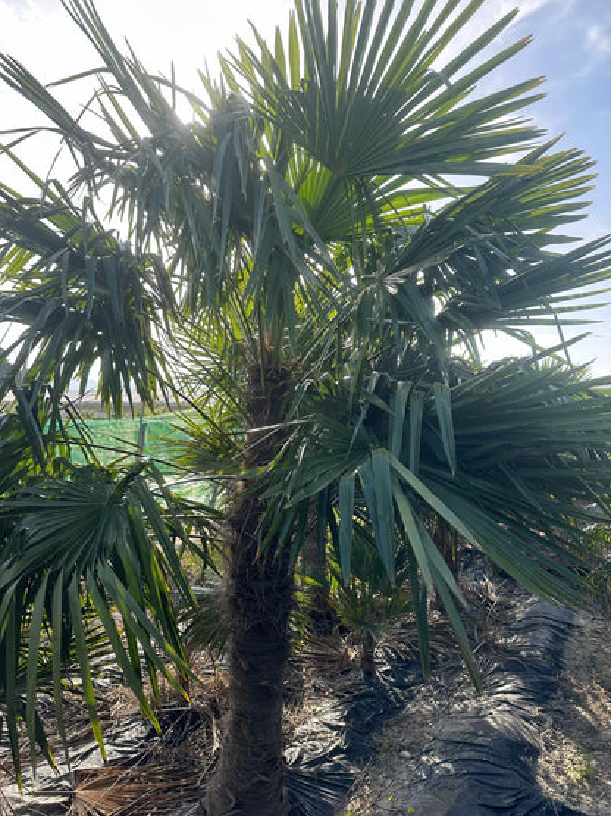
Length of the palm trunk at column 254, row 631?

1.35 m.

Find the true width of the palm trunk at column 254, row 631.

0.16 m.

